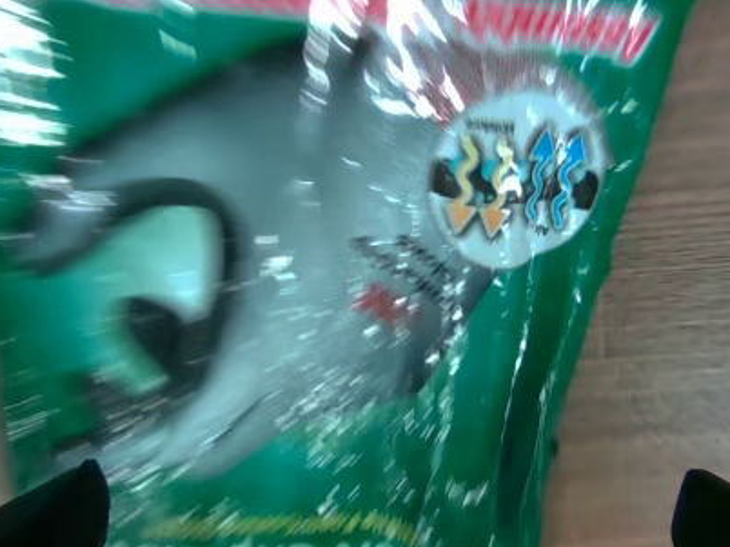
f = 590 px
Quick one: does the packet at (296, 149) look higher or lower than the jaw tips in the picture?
The packet at (296, 149) is higher in the picture.
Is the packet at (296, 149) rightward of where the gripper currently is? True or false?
False.
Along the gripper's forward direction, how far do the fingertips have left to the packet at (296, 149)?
4 centimetres along the approach axis.
